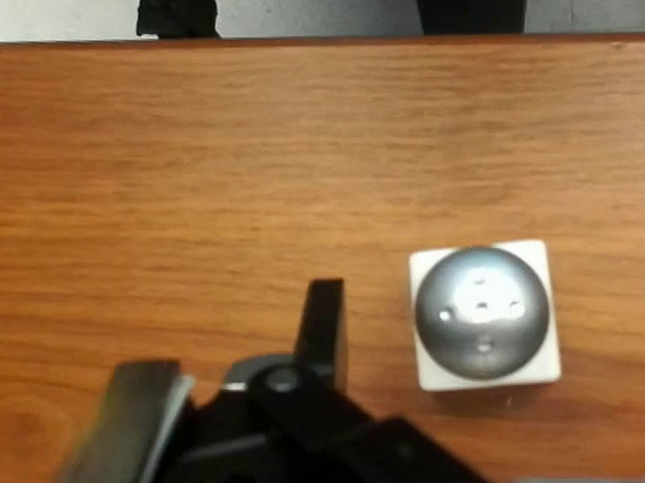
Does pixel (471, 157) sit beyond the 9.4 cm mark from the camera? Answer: yes
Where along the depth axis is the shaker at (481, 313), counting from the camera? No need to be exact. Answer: 14 cm
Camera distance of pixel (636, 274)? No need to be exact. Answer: 21 cm
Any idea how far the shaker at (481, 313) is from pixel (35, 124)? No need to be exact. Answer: 17 cm
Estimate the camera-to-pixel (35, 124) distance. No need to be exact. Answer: 25 cm
